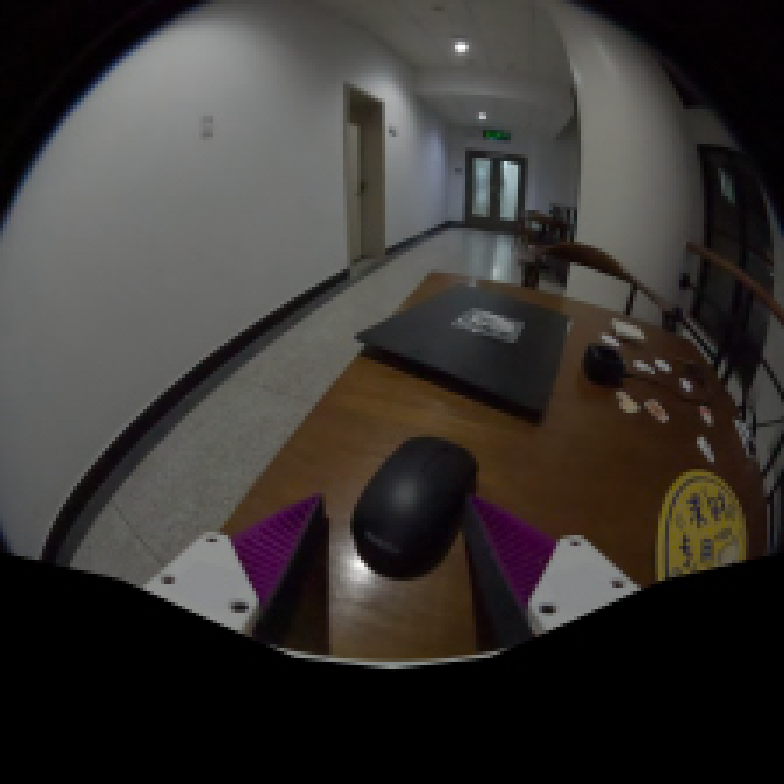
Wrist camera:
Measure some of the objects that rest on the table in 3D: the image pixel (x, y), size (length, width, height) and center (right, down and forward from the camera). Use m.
1. black computer mouse: [407, 512], [0.076, 0.049, 0.062], [0.014, 0.072, 0.165] m

